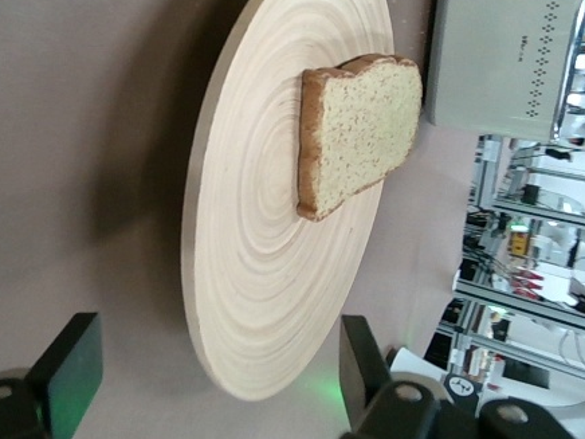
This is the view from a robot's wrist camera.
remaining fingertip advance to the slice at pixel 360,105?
242 millimeters in the pointing direction.
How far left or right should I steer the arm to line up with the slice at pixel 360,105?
Should be 92 millimeters to the right.
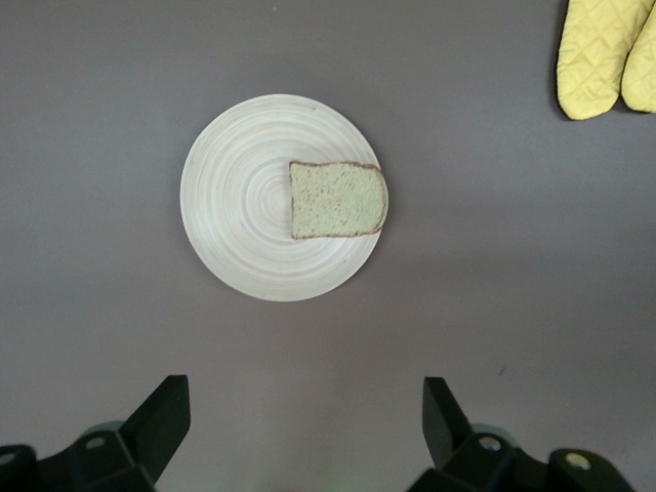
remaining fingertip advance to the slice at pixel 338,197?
424 millimeters in the pointing direction.
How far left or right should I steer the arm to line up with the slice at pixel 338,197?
Should be 20 millimeters to the right.
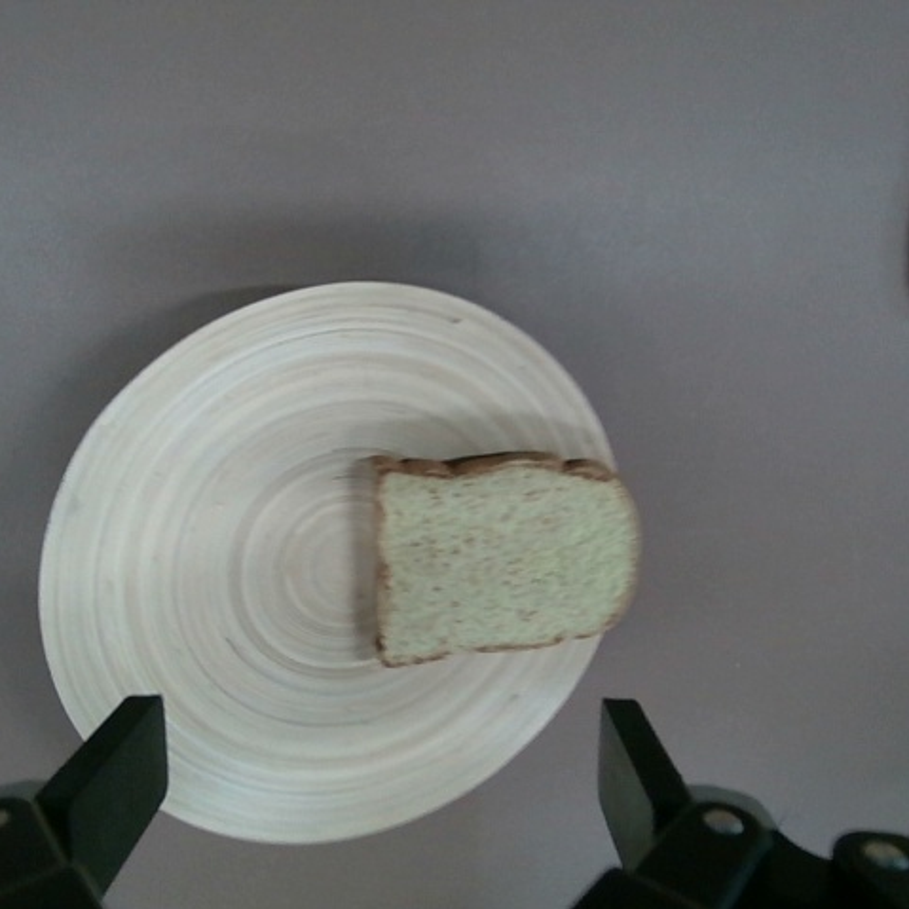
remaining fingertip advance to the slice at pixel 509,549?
232 millimeters in the pointing direction.
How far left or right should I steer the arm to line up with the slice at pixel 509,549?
Should be 53 millimeters to the right.
